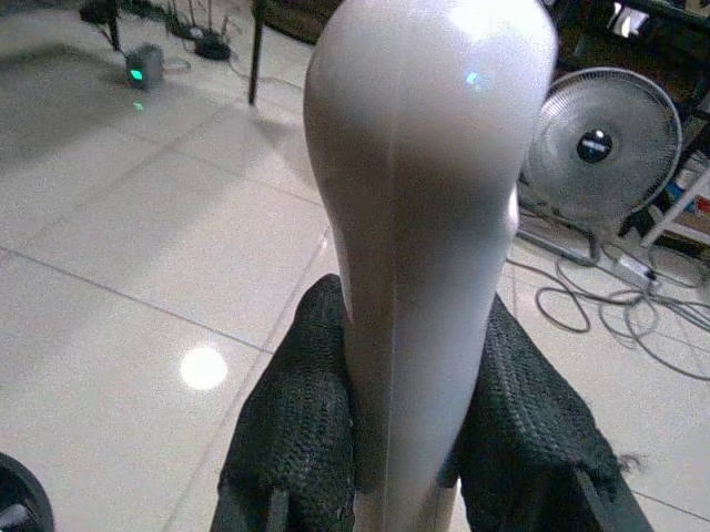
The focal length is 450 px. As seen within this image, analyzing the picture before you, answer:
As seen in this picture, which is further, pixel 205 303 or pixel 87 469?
pixel 205 303

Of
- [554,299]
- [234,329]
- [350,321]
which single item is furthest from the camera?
[554,299]

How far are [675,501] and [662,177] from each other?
802mm

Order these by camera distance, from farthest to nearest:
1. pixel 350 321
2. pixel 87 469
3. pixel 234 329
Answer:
pixel 234 329, pixel 87 469, pixel 350 321

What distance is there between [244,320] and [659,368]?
0.973 meters

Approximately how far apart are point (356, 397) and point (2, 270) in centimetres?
99.0

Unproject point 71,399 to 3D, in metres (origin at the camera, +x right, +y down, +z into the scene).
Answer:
(-0.440, 0.202, 0.688)

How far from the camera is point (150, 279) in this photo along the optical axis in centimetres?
88.2

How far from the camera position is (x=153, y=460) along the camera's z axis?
657 millimetres

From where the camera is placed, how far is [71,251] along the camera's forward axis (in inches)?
34.63

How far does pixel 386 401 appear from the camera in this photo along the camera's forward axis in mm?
62

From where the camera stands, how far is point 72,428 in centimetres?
66.0

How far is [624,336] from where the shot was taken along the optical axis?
1.136m

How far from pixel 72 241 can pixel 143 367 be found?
336 mm

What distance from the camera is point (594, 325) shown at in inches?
44.60

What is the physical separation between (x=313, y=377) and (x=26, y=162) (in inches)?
48.73

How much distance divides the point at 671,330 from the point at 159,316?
1264mm

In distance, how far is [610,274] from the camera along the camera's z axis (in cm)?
133.4

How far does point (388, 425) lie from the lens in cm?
6.3

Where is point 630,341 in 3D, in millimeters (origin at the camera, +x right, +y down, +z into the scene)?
(676, 186, 1123)

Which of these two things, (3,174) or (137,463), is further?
(3,174)

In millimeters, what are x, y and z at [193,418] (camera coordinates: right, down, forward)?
(-263, 240, 716)
